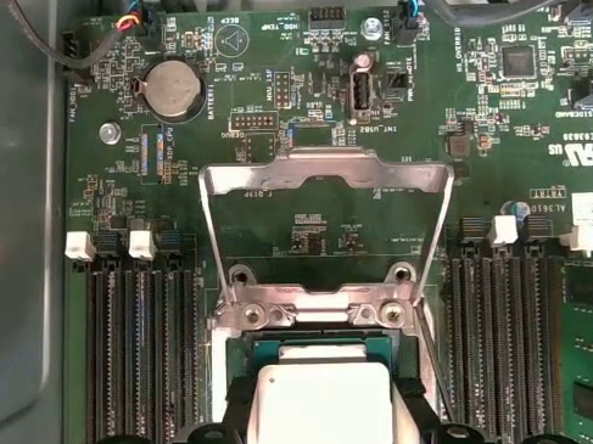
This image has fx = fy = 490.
<question>Is the green motherboard seen at <275, 95> more distant from the camera than 290 millimetres?</question>
<answer>No.</answer>
<question>Guess how far pixel <460, 5> is from the lens.</question>
<answer>Approx. 171 millimetres.</answer>
<question>Find the distance between pixel <287, 234> and the camera.</question>
<answer>Approx. 168 millimetres.</answer>
<question>Estimate the camera's range to pixel <447, 144>.</question>
<answer>Approx. 168 millimetres.</answer>
<question>Depth reading at pixel <449, 229>?</question>
<answer>Approx. 166 millimetres.</answer>
